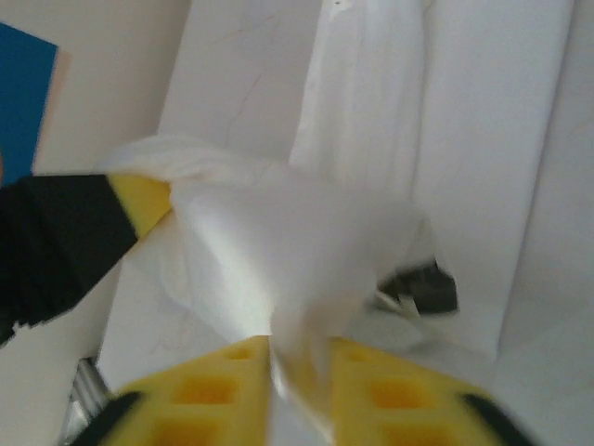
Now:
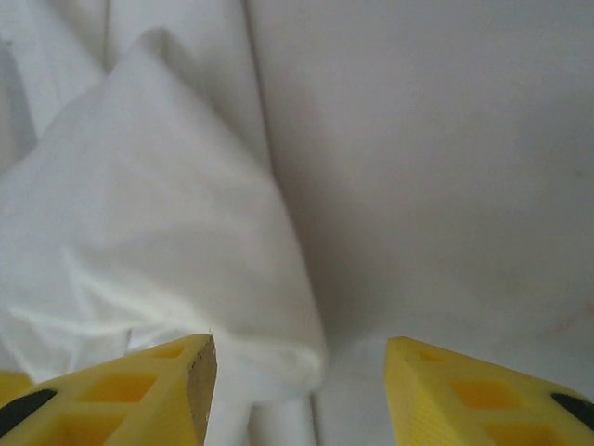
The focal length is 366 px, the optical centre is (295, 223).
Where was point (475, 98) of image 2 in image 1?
out of view
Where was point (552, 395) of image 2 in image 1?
on the gripper
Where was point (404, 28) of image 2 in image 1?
out of view
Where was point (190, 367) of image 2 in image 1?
on the gripper
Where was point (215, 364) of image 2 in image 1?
on the gripper
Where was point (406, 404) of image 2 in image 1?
on the gripper
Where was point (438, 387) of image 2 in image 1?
on the gripper
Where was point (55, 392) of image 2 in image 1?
on the gripper
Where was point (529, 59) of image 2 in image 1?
out of view
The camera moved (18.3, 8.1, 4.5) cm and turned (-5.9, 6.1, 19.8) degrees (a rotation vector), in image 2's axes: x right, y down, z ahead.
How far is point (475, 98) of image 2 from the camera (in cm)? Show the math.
Same point in image 1: out of view, so can't triangulate
Depth ≈ 9.8 cm
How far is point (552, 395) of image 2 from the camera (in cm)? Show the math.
Same point in image 1: it moves with the camera, so can't triangulate
Depth ≈ 6.4 cm
